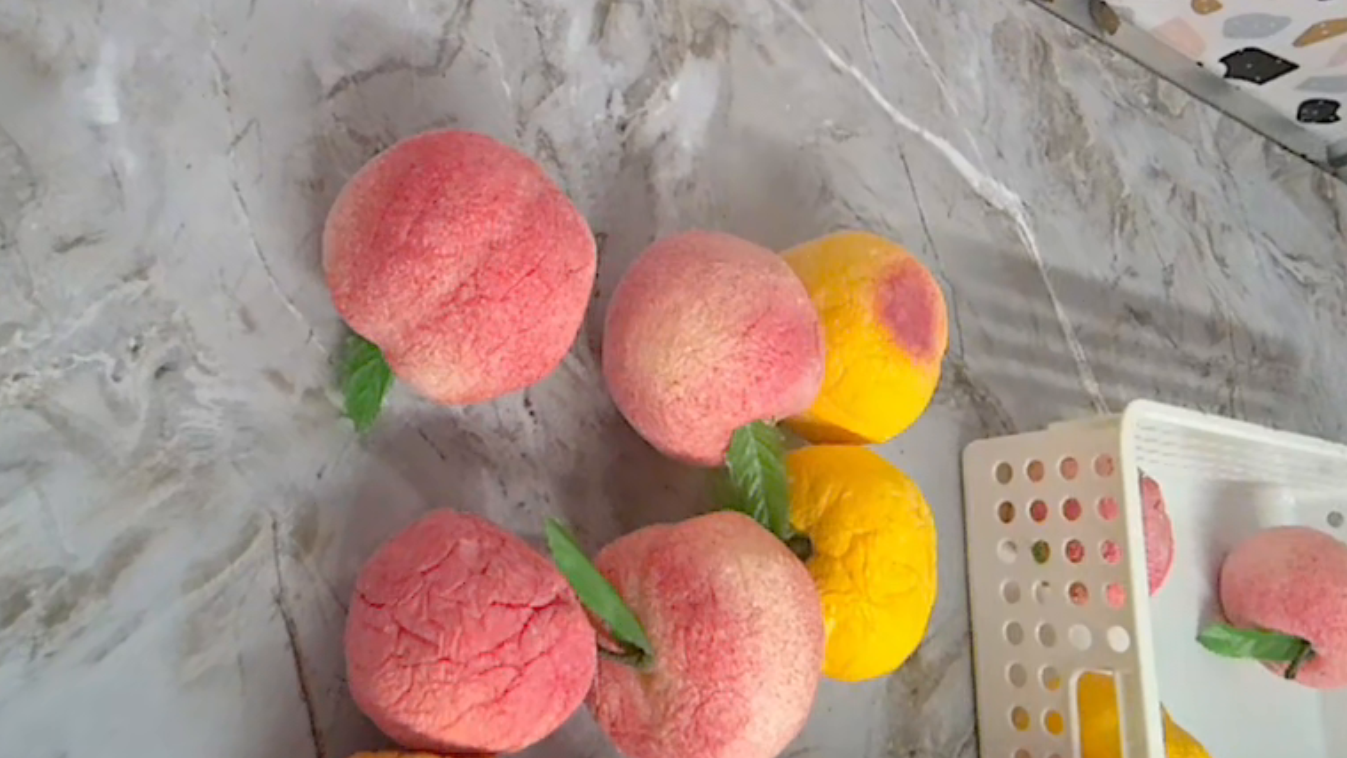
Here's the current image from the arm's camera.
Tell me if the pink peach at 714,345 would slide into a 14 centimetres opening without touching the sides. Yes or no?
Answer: yes
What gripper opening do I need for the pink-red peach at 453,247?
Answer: roughly 7.2 centimetres
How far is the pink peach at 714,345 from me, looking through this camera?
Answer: roughly 36.2 centimetres
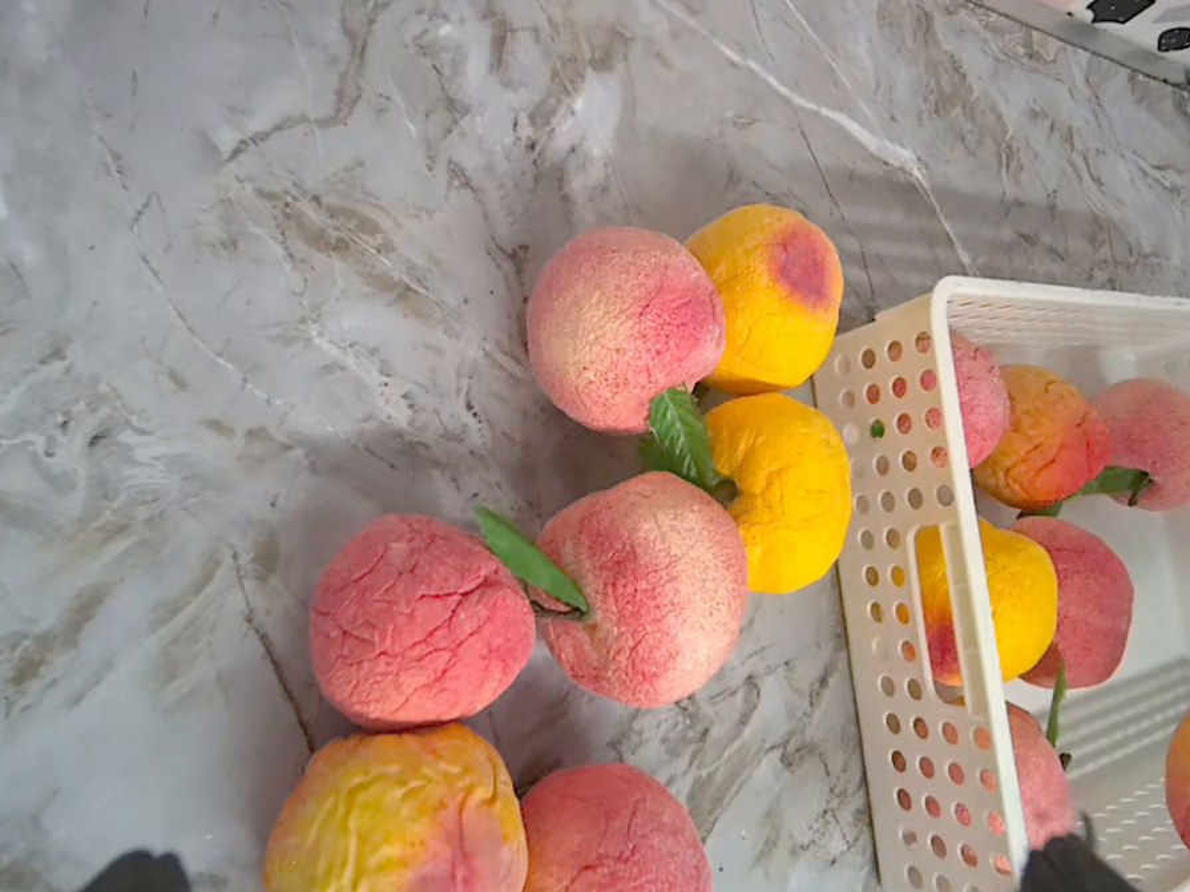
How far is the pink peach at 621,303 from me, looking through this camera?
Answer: roughly 29.7 centimetres
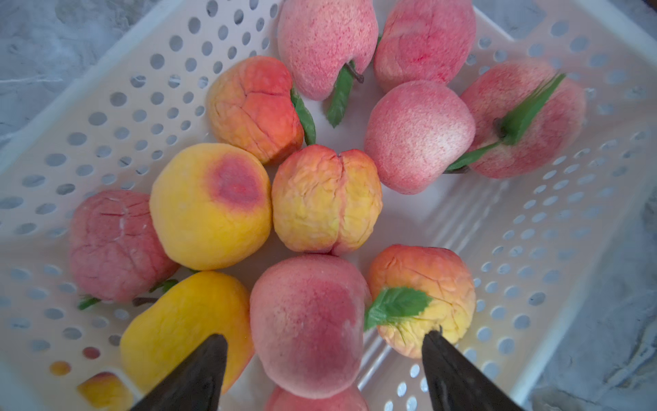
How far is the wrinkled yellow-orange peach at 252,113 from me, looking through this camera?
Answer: roughly 13.7 centimetres
